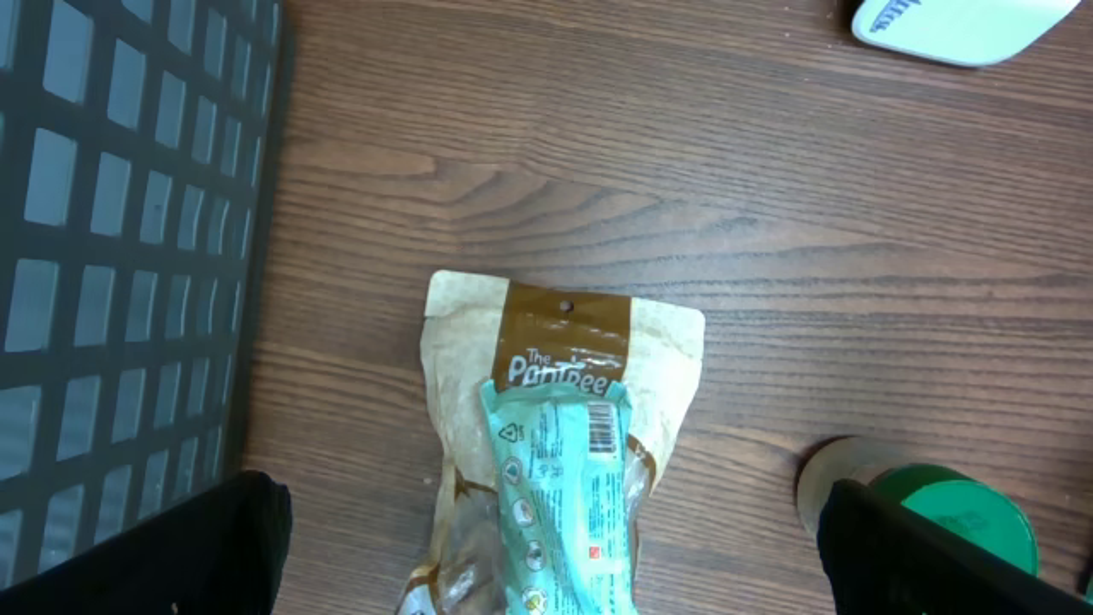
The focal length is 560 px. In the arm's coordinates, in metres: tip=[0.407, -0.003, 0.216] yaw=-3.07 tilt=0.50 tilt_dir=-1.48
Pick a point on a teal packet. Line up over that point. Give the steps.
Teal packet: at (559, 427)
Spot straight below the gripper: (548, 391)
Offset right in the image ≈ 0.005 m
Offset up in the image ≈ -0.016 m
Image right, in the arm's axes = (cos(yaw), sin(yaw)) = (cos(-3.07), sin(-3.07)) = (-0.997, -0.072)
Image up, in the arm's axes = (-sin(yaw), cos(yaw)) = (0.072, -0.997)
Move = offset right × image right + offset up × image up = 0.005 × (-0.997, -0.072) + (-0.016) × (0.072, -0.997) = (-0.006, 0.016) m
Goal = tip + move = (0.407, -0.003) + (-0.006, 0.016) = (0.401, 0.013) m
Length of the move = √((-0.006)² + 0.016²) = 0.017 m
Lined up already (within 0.02 m)? 0.017 < 0.02, so yes
